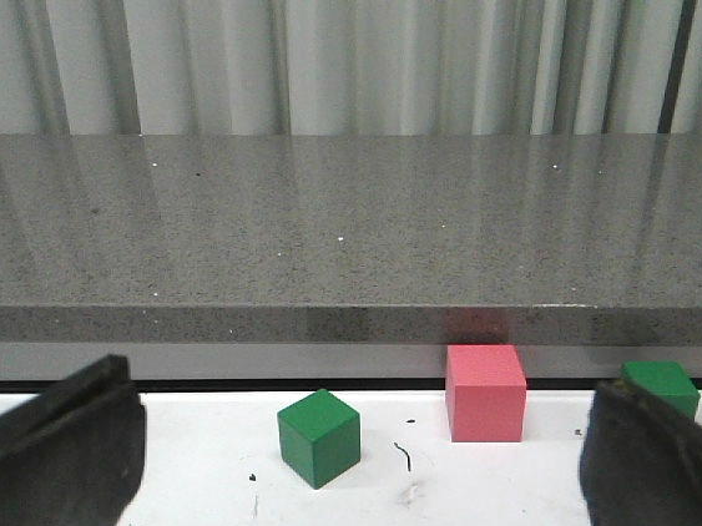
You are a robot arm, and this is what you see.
In a Ken Burns effect going from the green cube at 318,426 to the large red cube at 486,383, does the view drift right or left?
a: right
b: left
Answer:
a
Is the large red cube at 486,383 farther from the left or right edge of the photo?
a: left
b: right
Answer:
a
